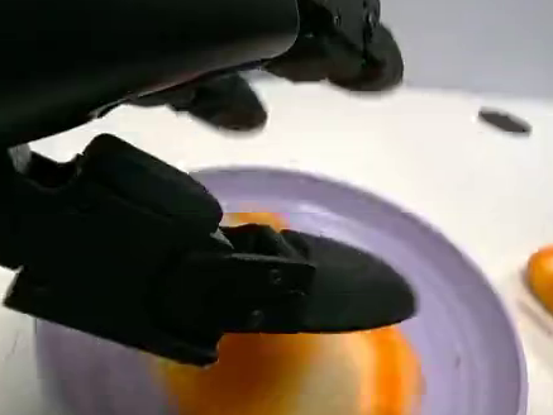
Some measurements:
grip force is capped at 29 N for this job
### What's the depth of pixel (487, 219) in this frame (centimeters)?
around 31.2 cm

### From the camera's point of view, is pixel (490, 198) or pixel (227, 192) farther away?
pixel (490, 198)

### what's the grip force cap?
29 N

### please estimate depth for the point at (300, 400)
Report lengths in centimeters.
around 14.7 cm

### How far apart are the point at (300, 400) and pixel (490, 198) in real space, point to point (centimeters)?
around 24.1 cm

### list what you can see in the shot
black gripper, purple plate, orange and pale items on it, orange item at right, small dark object, white tabletop

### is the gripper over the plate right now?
yes, it's over it

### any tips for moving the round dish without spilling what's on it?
keep it level and move slowly

